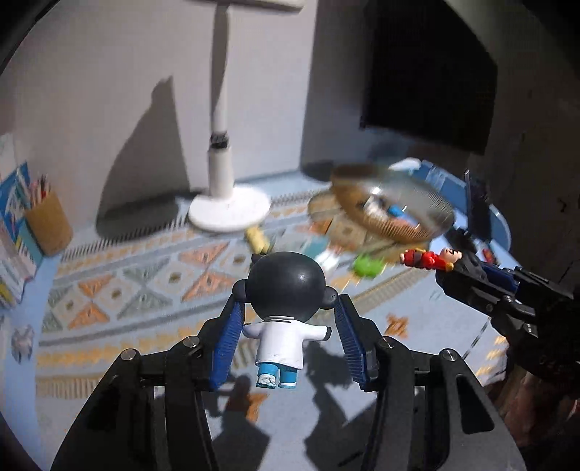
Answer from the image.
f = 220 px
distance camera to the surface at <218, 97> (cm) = 30
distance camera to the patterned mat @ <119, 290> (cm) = 25
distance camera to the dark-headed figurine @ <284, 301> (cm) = 10
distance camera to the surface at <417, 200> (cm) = 46
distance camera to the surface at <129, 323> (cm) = 22
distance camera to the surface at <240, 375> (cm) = 19
